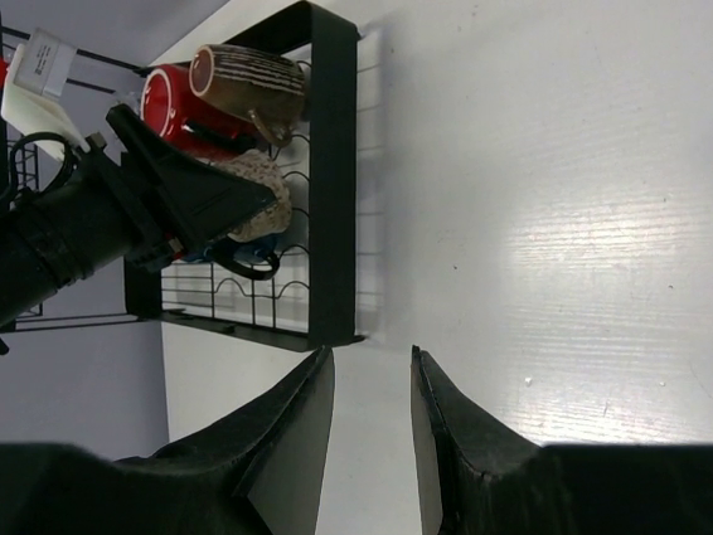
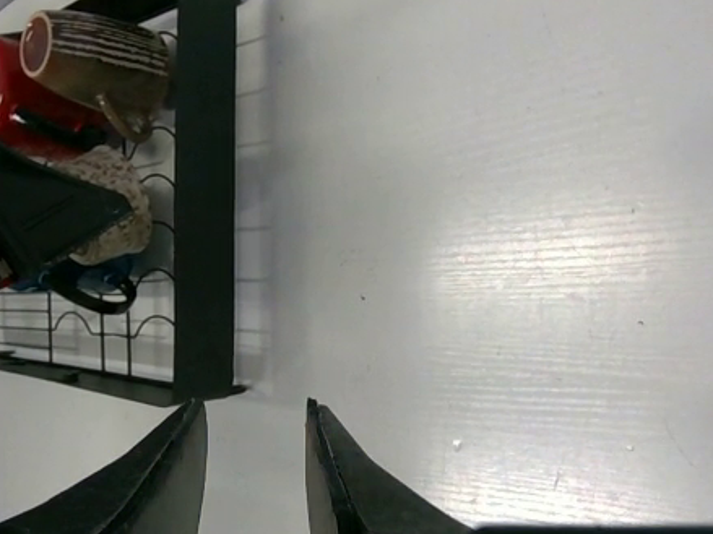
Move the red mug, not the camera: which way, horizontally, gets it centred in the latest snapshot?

right

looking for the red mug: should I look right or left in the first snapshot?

left

